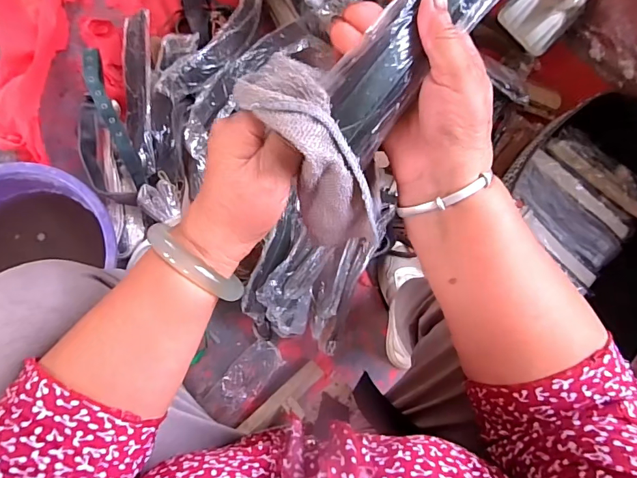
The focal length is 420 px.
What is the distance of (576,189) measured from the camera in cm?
85.8

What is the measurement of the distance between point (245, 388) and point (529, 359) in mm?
585

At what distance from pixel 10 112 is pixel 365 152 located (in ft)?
2.410

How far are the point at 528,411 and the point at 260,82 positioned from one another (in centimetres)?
27.5

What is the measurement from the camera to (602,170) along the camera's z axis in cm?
86.8

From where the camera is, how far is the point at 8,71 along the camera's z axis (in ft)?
2.453

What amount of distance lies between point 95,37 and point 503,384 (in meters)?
0.883

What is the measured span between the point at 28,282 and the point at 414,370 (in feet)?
1.191

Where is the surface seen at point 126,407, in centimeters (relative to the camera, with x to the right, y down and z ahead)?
(-12.1, 10.6, 26.7)

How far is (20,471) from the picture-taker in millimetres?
244

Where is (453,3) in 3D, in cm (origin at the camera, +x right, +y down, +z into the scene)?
(8.1, -14.1, 25.3)

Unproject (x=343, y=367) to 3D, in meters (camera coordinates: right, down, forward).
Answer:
(0.048, 0.246, 0.809)

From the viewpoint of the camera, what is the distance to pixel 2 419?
256 millimetres

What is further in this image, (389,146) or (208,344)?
(208,344)

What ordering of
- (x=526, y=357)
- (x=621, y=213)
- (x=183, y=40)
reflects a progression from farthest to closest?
(x=621, y=213) → (x=183, y=40) → (x=526, y=357)

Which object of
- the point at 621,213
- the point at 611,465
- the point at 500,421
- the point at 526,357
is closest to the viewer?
the point at 611,465

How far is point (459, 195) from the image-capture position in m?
0.258

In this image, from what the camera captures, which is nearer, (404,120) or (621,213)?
(404,120)

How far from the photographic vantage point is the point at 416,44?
10.02 inches

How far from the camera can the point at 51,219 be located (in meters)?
0.738

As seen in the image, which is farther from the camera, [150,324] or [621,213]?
[621,213]

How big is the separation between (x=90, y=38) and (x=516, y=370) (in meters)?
0.886

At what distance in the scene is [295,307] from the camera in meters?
0.722
